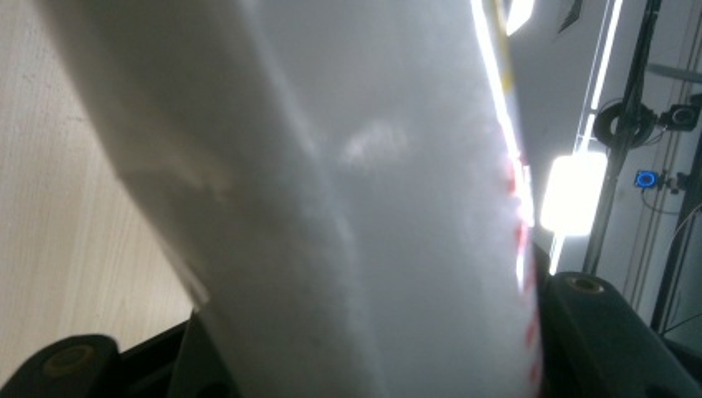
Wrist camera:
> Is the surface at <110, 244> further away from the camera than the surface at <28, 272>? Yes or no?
yes
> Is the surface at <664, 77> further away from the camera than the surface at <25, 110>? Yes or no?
yes
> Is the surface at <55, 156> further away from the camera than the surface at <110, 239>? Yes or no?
no
